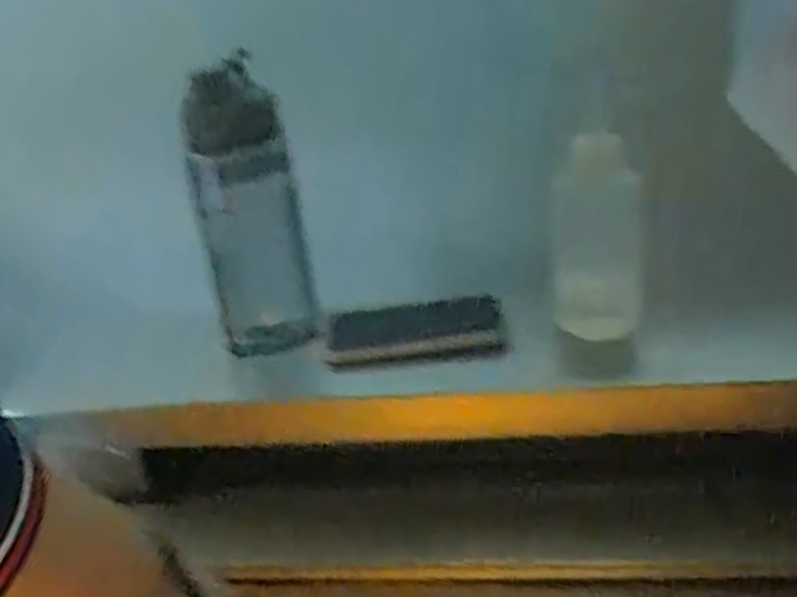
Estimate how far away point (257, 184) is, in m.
0.706
